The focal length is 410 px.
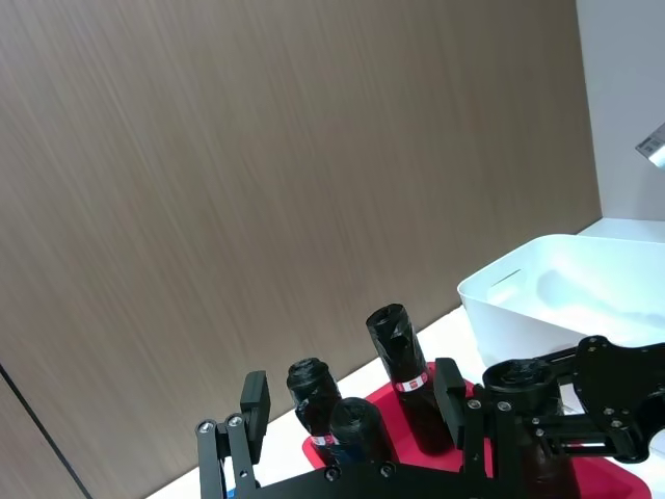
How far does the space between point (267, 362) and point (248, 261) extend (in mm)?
144

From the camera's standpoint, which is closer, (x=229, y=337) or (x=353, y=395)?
(x=229, y=337)

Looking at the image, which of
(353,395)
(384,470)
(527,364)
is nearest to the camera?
(384,470)

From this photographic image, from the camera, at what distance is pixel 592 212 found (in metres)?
0.83

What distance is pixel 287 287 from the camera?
0.56 metres

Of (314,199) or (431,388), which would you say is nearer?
(431,388)

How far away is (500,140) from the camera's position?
0.70 metres

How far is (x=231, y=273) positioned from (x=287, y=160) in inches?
6.50

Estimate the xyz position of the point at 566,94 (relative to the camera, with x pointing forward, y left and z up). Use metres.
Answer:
(0.758, -0.434, 0.281)

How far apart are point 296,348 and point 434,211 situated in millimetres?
305

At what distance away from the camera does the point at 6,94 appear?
1.329 feet

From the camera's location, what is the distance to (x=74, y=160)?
43.6 cm

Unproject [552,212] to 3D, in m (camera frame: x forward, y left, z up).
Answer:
(0.781, -0.418, 0.061)

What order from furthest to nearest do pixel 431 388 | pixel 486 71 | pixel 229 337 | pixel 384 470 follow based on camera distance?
pixel 486 71 > pixel 229 337 > pixel 431 388 > pixel 384 470

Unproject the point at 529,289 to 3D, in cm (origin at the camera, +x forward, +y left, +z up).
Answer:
(58.5, -28.0, -6.5)

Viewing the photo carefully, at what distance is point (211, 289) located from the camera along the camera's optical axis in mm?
518

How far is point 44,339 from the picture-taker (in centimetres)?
44.3

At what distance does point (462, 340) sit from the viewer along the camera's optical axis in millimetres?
613

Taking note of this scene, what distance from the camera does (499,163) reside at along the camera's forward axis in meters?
0.71

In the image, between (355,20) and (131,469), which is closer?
(131,469)

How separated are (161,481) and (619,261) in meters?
0.65

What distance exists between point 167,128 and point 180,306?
0.21m

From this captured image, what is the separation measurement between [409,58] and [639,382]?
0.51 meters
